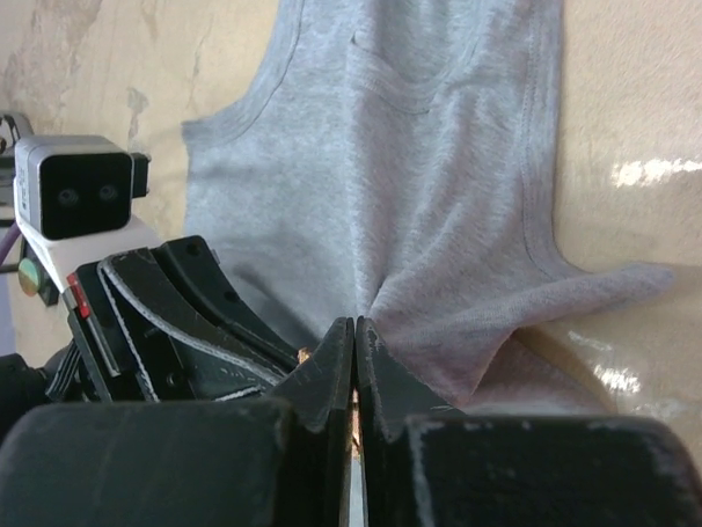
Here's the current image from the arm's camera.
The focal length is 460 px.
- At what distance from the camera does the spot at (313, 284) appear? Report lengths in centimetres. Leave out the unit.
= 27.5
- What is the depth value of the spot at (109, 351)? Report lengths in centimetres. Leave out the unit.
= 19.4
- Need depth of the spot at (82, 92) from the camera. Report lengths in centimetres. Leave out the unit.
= 42.7
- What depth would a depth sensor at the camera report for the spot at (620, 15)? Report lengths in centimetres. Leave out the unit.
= 17.3
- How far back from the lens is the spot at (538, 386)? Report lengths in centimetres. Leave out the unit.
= 19.8
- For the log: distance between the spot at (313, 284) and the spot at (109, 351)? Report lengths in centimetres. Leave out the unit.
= 11.7
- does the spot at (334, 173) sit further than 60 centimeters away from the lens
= no
